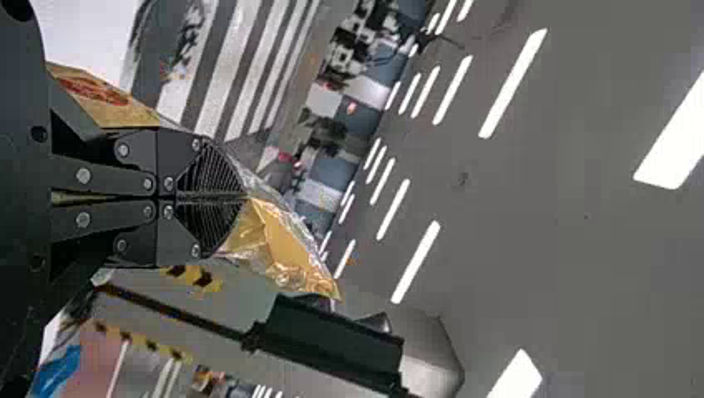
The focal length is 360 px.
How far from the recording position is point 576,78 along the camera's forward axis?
287.4 cm

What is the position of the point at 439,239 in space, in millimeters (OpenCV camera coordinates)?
(1015, 496, 4207)

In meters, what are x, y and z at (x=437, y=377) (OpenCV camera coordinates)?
(0.635, 1.345, 2.667)

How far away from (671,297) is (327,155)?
13.97m

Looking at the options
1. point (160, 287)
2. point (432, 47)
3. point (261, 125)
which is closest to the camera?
point (160, 287)

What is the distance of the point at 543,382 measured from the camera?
1980 mm

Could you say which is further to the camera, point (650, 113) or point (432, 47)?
point (432, 47)

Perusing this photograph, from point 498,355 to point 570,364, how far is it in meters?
0.61

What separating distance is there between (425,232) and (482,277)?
5.557ft

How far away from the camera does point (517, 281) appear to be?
8.394 feet

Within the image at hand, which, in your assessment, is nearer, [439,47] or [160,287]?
[160,287]

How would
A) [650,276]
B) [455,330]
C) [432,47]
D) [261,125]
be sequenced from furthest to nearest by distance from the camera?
[432,47], [261,125], [455,330], [650,276]

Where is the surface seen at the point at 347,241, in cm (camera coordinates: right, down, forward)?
(-12.2, 123.0, 1007.1)

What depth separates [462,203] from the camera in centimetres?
399.1

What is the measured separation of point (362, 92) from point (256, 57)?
11.30m

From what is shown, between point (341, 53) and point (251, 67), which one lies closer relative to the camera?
point (251, 67)

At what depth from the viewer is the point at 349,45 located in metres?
8.69

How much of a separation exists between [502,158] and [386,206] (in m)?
4.12

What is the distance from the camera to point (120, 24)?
553 mm

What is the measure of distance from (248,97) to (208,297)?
252.6 cm

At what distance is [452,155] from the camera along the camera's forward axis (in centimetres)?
495.5

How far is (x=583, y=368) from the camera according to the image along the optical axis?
1.79m

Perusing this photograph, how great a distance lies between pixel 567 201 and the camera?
2.41m
